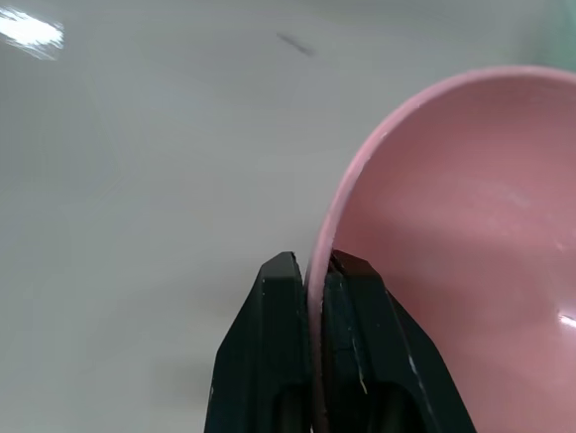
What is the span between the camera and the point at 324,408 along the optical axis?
68 millimetres

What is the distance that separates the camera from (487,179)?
12.6 centimetres

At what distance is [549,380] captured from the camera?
0.134 metres

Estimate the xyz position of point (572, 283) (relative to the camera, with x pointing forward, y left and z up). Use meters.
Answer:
(0.136, -0.097, -0.023)

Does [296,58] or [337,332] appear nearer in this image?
[337,332]

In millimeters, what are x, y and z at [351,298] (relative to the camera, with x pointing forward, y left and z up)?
(70, -11, -15)

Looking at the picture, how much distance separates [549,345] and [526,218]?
0.144 feet

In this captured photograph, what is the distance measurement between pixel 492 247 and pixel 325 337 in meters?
0.089

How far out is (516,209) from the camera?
13.3 cm

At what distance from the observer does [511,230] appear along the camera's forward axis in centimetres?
13.4

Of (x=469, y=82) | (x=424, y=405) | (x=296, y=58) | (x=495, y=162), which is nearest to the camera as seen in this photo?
(x=424, y=405)

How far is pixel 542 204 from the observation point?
0.132 meters

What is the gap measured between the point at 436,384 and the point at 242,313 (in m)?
0.034

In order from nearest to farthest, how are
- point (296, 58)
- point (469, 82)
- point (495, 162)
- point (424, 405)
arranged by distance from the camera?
point (424, 405) < point (469, 82) < point (495, 162) < point (296, 58)

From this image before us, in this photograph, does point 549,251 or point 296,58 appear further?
point 296,58

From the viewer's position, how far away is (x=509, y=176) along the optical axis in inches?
4.99

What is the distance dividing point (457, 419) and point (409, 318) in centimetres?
1.7

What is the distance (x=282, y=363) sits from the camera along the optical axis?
0.197ft

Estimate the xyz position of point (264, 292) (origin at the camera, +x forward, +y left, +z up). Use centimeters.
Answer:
(7.0, 0.4, -1.4)

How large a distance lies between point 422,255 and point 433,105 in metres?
0.056

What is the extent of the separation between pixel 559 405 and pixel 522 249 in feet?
0.175

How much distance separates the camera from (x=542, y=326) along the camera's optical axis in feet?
0.445
